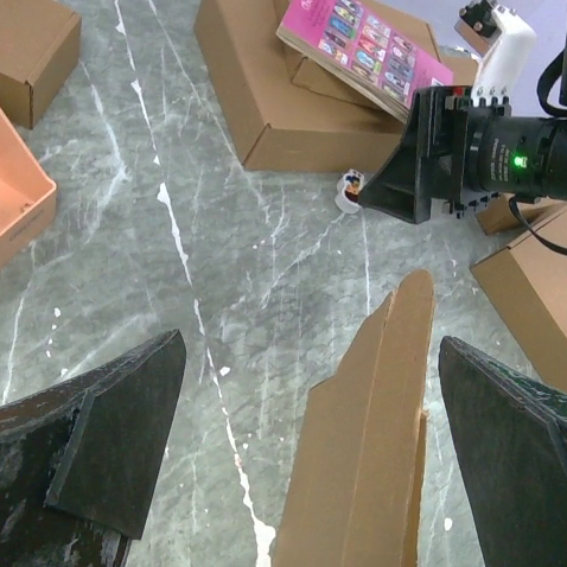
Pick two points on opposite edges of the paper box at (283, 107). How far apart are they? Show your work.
True size ≈ 22.3 cm
Endpoints: (196, 24), (348, 169)
Apparent size = √((348 - 196)² + (169 - 24)²) = 210 px
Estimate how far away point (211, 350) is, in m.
0.373
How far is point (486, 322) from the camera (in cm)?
54.7
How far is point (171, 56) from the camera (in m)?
0.475
